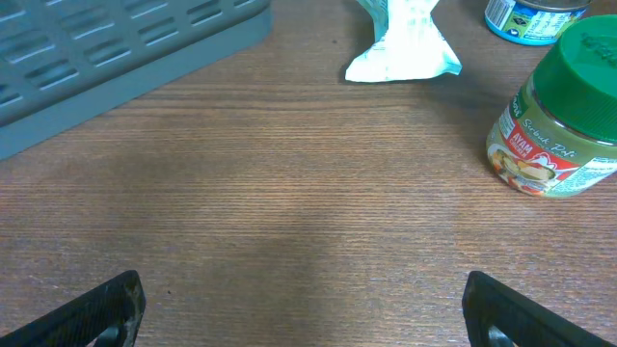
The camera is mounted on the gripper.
The side-to-side move that centers the gripper on the jar at (551, 141) is 5.1 inches to the right.
From the viewpoint of this photo, the jar at (551, 141) is 6.4 inches away.
Aiming the end effector at the jar at (551, 141) requires, in the camera image, a move up.
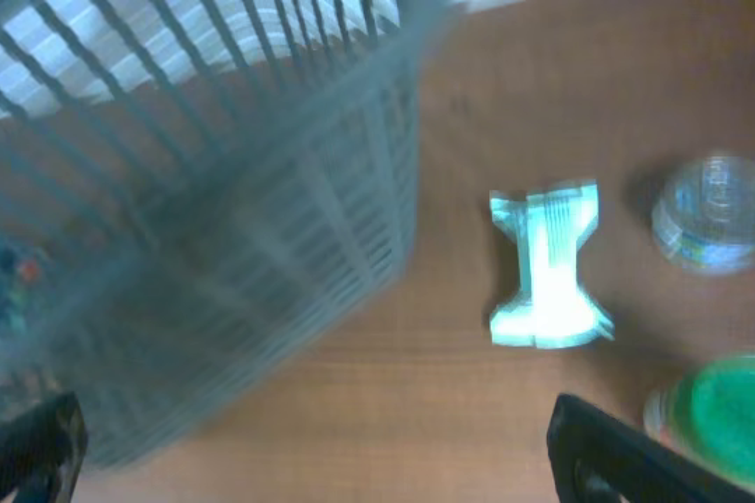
The side-to-side move that centers the gripper on the can at (710, 217) is 11.2 inches to the right.
From the viewpoint of this photo, the can at (710, 217) is 13.0 inches away.
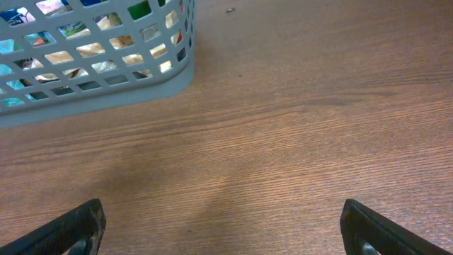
The side-to-side move that centers the gripper on the basket at (132, 68) is 4.3 inches to the left.
From the viewpoint of this photo, the basket at (132, 68) is 10.6 inches away.
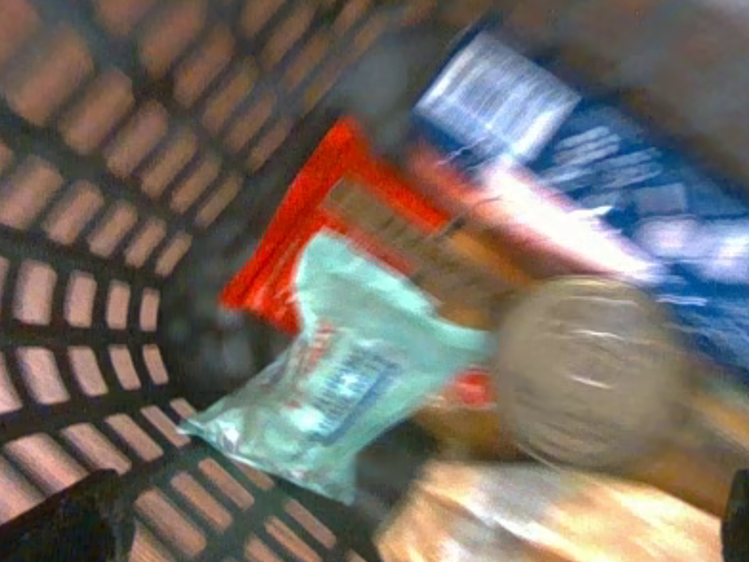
The side-to-side move that centers the gripper on the basket at (90, 85) is 4.2 inches to the left.
From the viewpoint of this photo, the basket at (90, 85) is 7.4 inches away.
